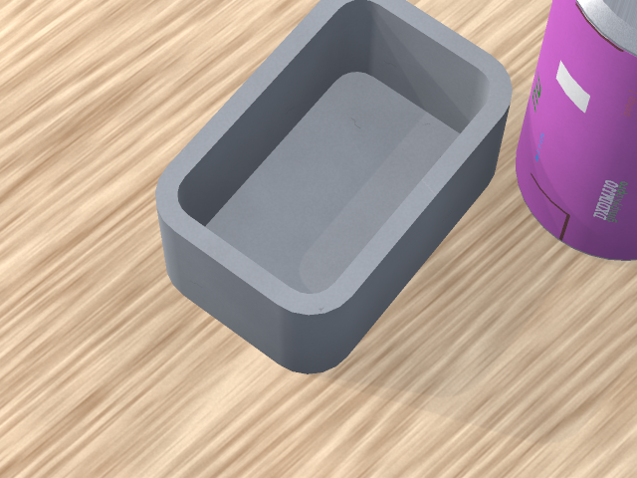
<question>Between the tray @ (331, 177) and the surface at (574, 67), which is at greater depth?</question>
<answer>tray @ (331, 177)</answer>
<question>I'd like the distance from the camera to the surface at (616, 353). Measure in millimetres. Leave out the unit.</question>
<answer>527</answer>
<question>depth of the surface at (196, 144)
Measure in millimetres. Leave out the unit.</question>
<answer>505</answer>
